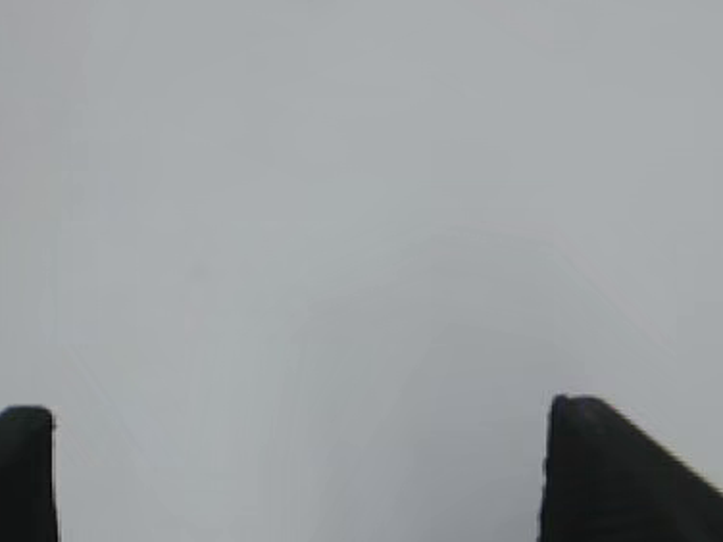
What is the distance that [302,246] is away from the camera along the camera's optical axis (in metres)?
0.447

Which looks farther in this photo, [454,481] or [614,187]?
[614,187]

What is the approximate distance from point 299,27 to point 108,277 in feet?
0.630

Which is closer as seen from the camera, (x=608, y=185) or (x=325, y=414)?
(x=325, y=414)

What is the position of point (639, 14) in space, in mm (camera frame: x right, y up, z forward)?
(151, 140, 528)

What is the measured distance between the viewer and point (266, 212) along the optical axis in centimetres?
46.1

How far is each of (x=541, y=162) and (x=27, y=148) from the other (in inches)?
10.51

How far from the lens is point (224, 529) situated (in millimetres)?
367

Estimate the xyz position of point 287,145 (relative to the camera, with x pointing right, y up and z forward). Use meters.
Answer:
(-0.038, 0.065, 0.486)

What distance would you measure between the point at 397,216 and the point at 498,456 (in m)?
0.131

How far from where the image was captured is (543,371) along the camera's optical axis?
40.1cm

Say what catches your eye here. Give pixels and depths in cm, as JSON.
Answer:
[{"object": "table", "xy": [325, 141], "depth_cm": 48.6}]

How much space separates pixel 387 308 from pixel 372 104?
0.130 meters

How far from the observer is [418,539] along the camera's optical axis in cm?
36.1

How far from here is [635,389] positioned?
394 millimetres

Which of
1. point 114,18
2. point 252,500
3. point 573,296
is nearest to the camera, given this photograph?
point 252,500

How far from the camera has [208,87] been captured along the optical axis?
51.6cm

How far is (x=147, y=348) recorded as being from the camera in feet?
1.371
